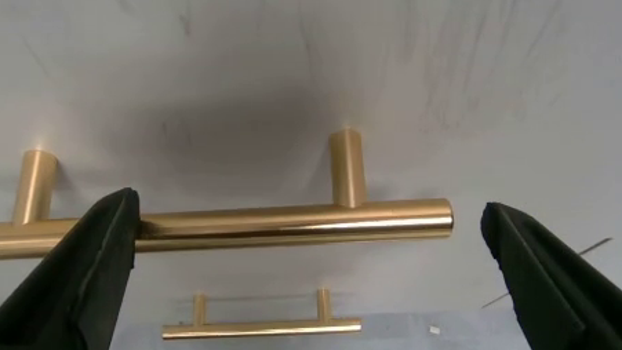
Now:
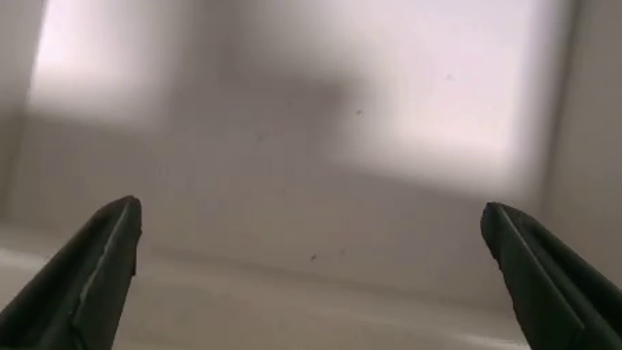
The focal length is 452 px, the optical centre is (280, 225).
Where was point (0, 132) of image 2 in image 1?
out of view
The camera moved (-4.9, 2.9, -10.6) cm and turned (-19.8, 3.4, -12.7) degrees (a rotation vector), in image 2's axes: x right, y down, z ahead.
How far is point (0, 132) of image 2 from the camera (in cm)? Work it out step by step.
Same point in image 1: out of view, so can't triangulate
Estimated depth ≈ 24.2 cm
